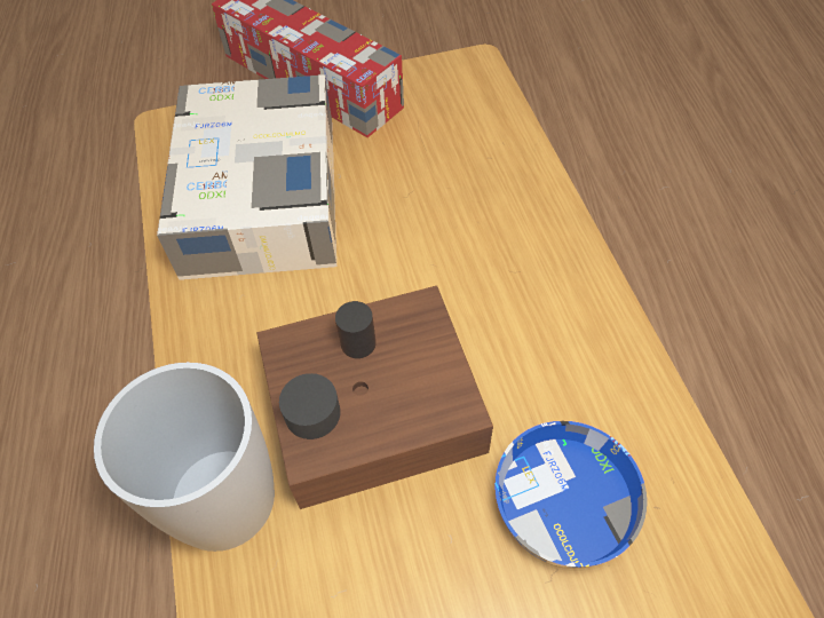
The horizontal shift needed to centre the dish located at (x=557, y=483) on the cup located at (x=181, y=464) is 0.20 meters.
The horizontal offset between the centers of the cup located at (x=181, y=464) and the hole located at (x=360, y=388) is 0.10 meters.
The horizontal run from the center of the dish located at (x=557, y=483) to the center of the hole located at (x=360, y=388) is 0.13 meters.
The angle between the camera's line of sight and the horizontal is 56 deg.
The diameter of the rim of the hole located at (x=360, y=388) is 0.01 meters.
